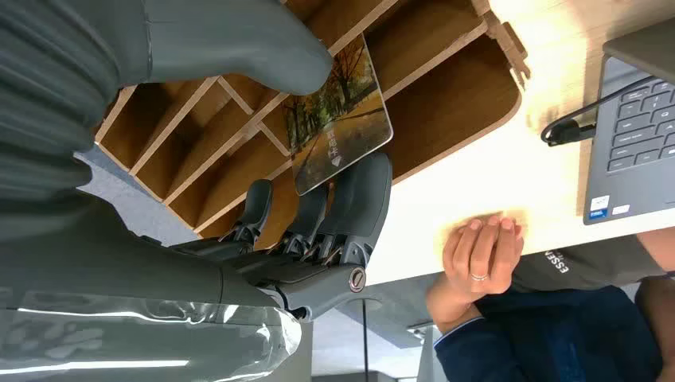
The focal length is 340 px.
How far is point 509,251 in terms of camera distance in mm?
370

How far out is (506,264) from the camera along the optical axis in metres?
0.367

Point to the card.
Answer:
[337,119]
